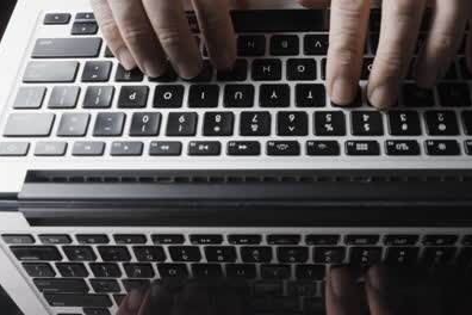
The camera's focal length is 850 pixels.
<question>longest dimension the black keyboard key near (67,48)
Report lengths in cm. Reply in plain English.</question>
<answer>It's about 4.0 cm long.</answer>
